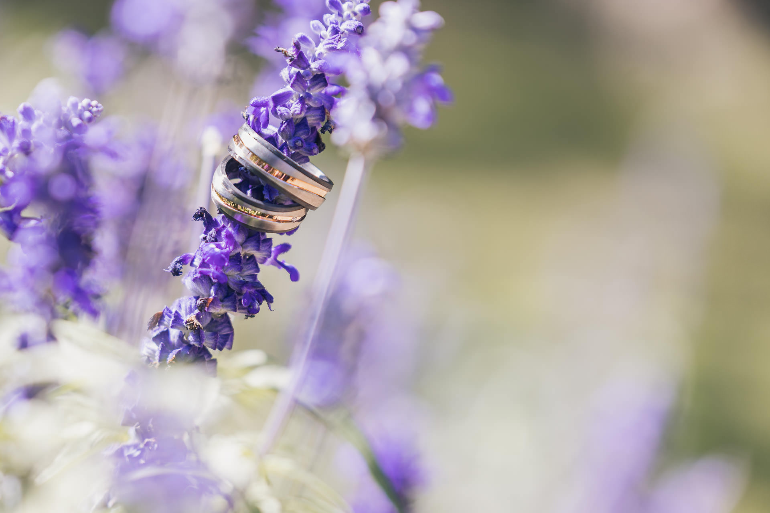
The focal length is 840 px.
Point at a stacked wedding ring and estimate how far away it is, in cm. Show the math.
Pixel: (279, 169)
Edge pixels: (232, 138), (325, 198)
Apparent size = sqrt((325 - 232)**2 + (198 - 138)**2) = 111 px
True size ~ 2.1 cm
Depth = focal length * true size / apparent size = 840 * 2.1 / 111 = 15.9 cm
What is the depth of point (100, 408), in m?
0.187
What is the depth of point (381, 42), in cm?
18.5
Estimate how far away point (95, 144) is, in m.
0.198
